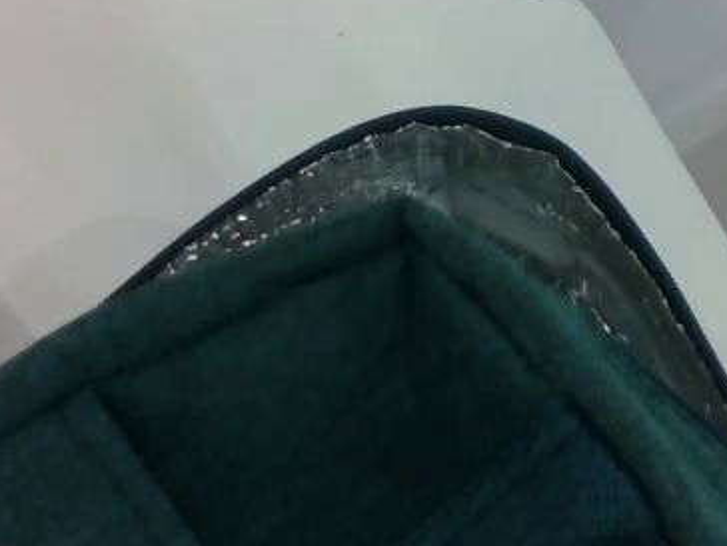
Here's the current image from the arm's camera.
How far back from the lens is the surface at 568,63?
The camera is 76.7 centimeters from the surface at 568,63.
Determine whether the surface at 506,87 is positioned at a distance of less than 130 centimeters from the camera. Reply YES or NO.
YES
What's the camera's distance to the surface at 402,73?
I'd say 60.1 centimeters.
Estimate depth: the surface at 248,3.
Roughly 53.2 centimeters from the viewpoint.
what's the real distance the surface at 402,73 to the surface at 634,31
Around 45.2 centimeters, point to point.
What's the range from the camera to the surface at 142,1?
I'd estimate 47.8 centimeters.
